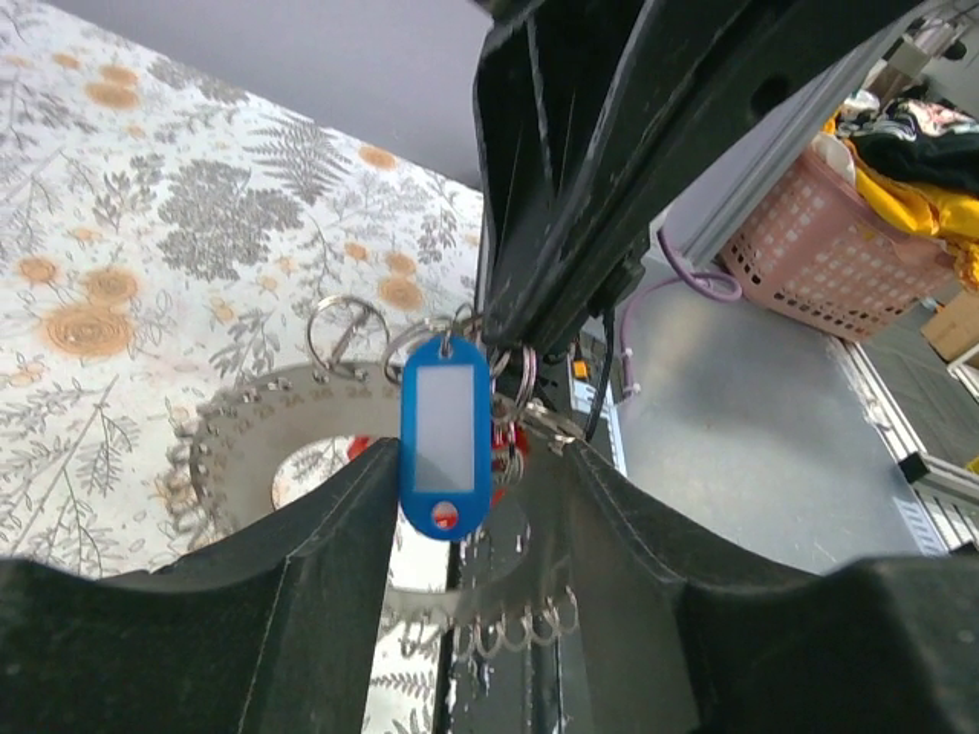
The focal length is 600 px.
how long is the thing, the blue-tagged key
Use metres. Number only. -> 0.049
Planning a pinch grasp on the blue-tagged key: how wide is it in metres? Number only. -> 0.022
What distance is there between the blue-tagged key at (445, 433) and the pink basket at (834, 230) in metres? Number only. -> 0.709
